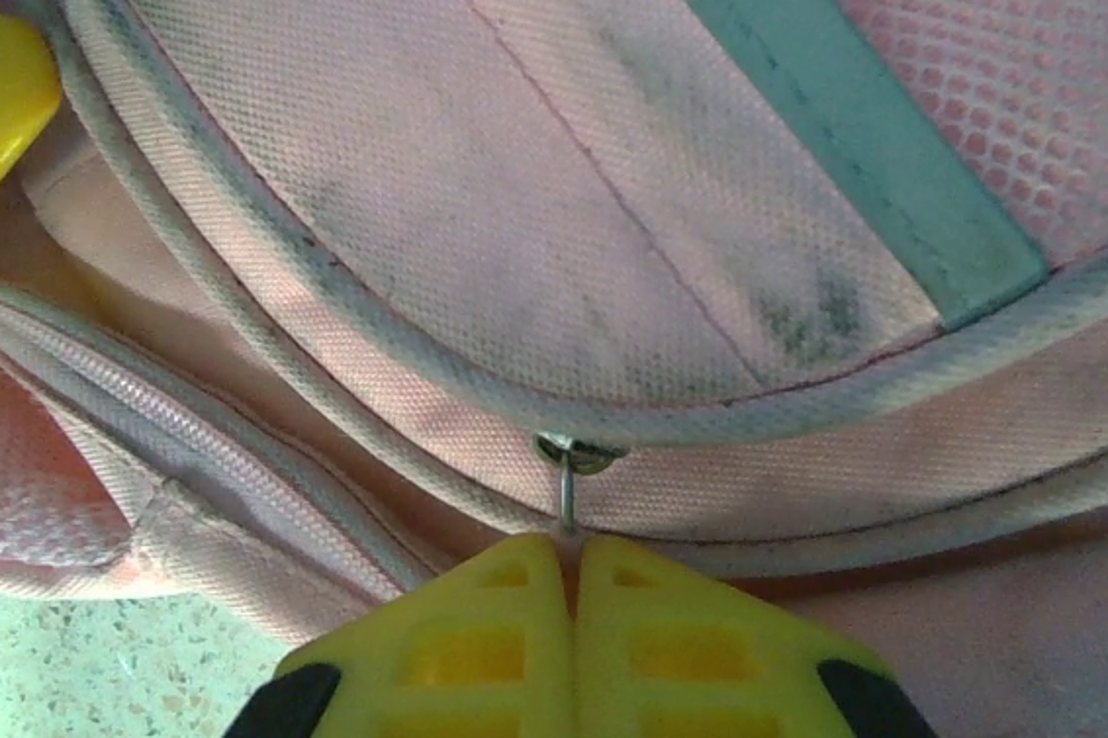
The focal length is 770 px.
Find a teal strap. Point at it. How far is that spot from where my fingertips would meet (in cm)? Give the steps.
Where the fingertips would meet: pixel (576, 580), depth: about 9.3 cm
Teal strap: pixel (778, 18), depth: about 7.4 cm
Ahead = object depth - fingertip depth = 7.4 - 9.3 = -1.9 cm
Right of the fingertips: about 1.9 cm
Down from the fingertips: about -6.1 cm
Distance = sqrt(ahead^2 + right^2 + down^2) = sqrt((-1.9)^2 + 1.9^2 + (-6.1)^2) = 6.7 cm
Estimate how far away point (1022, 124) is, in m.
0.071
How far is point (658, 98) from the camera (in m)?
0.078
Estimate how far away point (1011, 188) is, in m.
0.072
